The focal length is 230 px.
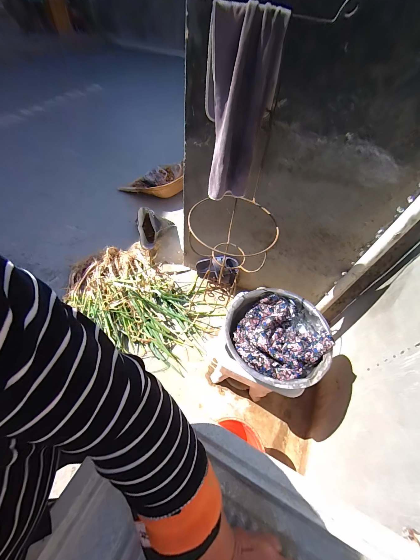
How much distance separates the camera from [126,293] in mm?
1288

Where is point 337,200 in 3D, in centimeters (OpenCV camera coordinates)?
(47.8, -29.7, 86.5)

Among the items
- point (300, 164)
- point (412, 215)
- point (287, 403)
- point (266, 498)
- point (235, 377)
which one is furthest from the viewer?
point (287, 403)

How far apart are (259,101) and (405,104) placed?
40.1 cm

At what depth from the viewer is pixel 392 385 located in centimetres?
67.0

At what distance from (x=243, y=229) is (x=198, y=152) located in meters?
0.416

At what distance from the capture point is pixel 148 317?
126.7cm

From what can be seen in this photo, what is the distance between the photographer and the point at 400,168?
2.325 feet

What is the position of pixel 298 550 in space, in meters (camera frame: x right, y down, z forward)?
(0.122, 0.376, 0.321)

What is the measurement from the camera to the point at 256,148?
749 millimetres

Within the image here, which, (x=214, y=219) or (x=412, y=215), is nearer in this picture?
(x=412, y=215)

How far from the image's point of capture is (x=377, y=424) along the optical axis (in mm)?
664

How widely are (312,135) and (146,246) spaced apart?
113.4 cm

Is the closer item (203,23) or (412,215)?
(203,23)

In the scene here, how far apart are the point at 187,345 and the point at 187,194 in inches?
30.83

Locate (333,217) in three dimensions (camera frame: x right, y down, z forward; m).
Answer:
(0.493, -0.252, 0.919)

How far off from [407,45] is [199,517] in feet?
3.202

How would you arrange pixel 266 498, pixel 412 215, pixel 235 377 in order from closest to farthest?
pixel 266 498, pixel 412 215, pixel 235 377

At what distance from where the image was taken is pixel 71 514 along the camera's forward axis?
0.891 ft

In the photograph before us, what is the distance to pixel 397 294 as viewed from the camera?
85.0 centimetres

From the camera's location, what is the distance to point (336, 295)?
3.773ft

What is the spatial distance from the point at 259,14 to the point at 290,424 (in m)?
1.414

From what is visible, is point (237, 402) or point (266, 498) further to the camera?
point (237, 402)
